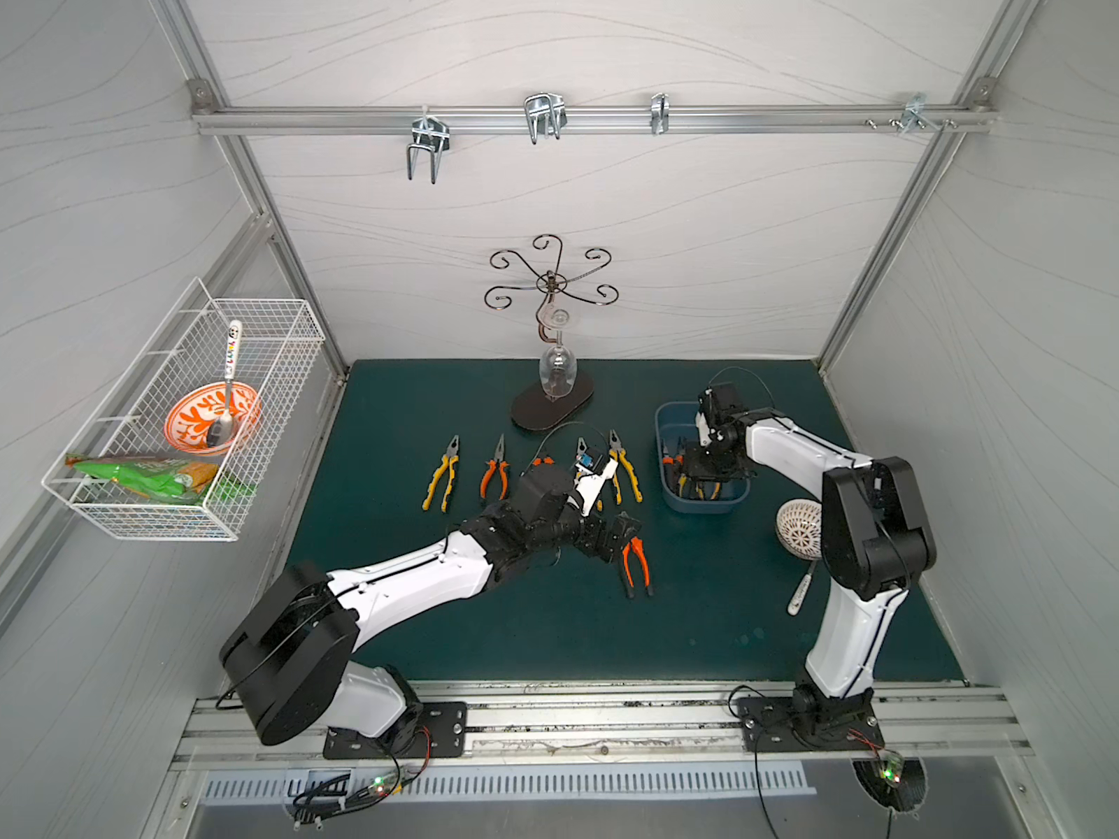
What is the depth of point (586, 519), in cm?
72.8
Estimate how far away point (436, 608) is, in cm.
55.3
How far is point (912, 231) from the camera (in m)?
0.982
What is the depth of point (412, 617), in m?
0.529
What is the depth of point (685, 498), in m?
0.979
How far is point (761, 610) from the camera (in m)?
0.866
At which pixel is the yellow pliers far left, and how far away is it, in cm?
(450, 461), 104.3 cm
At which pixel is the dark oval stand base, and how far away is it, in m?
(534, 412), 1.120 m
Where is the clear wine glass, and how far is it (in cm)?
(557, 370), 97.7 cm
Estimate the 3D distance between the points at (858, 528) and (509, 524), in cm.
39.5
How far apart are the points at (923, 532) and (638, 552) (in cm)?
47.4
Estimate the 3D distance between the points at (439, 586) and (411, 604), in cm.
3.5
